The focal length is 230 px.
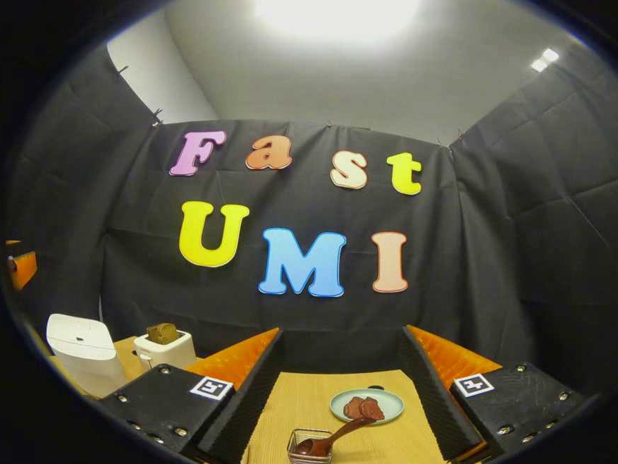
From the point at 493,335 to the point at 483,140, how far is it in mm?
1278

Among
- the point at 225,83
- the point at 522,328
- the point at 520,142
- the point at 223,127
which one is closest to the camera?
the point at 522,328

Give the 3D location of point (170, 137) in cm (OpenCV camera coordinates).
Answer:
(-98.8, -72.7, 122.0)

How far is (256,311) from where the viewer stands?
36.45 inches

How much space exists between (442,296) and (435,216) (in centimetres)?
48.4

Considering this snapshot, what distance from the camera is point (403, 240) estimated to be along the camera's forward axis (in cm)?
101.9

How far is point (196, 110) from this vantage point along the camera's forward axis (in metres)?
2.48

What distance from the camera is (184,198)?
3.561ft

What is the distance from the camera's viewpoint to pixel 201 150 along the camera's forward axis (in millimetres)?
1174

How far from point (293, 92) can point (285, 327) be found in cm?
289.9

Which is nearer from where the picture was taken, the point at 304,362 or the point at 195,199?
the point at 304,362

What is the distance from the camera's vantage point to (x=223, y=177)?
112.9cm

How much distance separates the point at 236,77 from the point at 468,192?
10.046 ft

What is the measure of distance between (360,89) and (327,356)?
113.98 inches

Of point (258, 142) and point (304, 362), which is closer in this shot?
point (304, 362)

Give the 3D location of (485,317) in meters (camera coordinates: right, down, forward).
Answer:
(0.756, 0.435, 0.704)

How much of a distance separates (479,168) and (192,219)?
162.1 cm

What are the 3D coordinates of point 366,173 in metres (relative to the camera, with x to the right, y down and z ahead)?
(0.295, -0.351, 1.139)

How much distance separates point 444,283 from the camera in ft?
3.05

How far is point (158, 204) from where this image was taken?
3.537ft

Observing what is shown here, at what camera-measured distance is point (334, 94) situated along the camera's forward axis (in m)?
2.32

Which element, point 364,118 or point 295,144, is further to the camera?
point 364,118

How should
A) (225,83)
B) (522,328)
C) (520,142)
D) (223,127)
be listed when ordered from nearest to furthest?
(522,328)
(520,142)
(223,127)
(225,83)
